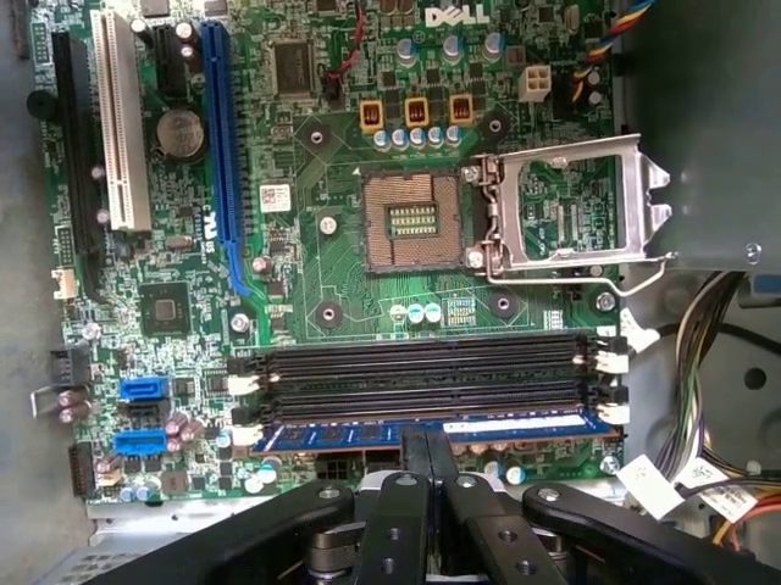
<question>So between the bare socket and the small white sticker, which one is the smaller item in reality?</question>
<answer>the small white sticker</answer>
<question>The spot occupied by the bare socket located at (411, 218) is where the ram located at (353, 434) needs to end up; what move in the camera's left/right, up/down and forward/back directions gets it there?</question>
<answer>0.9in to the right, 3.5in up, 0.4in forward</answer>
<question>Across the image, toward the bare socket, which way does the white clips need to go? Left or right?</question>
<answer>right</answer>
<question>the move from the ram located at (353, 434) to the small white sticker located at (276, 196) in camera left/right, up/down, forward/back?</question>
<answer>1.3in to the left, 3.8in up, 0.5in forward</answer>
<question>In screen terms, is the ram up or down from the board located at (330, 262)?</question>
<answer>down</answer>
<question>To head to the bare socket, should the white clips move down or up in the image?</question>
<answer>up</answer>
